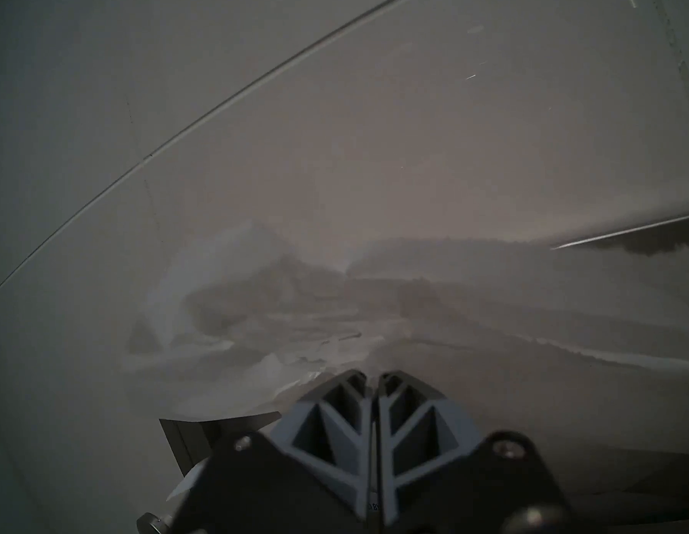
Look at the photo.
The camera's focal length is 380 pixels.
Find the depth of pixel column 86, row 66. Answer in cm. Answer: Around 27.9 cm.
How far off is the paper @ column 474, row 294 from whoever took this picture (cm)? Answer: That's 14.9 cm.
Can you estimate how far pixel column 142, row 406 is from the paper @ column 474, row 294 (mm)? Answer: About 316 mm, straight-line.
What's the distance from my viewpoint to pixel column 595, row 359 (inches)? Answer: Around 5.2 in.
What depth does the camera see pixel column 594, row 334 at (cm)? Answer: It's about 12.8 cm away.
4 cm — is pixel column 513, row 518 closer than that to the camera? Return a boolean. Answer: false
